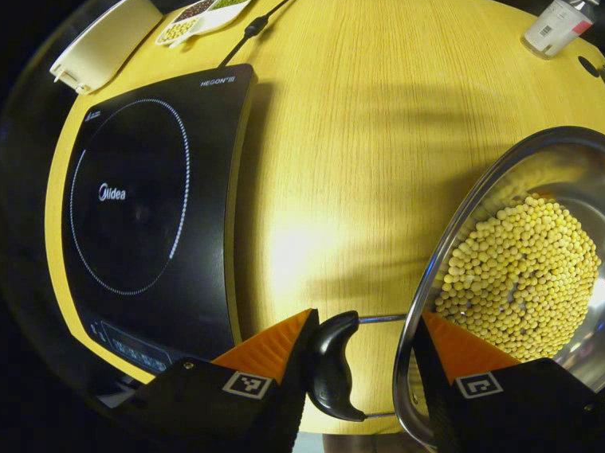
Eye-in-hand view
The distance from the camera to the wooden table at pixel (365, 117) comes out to 20.4 centimetres.
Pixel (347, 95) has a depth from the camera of 20.8 centimetres.
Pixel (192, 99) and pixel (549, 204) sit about 31.1 centimetres from each other.
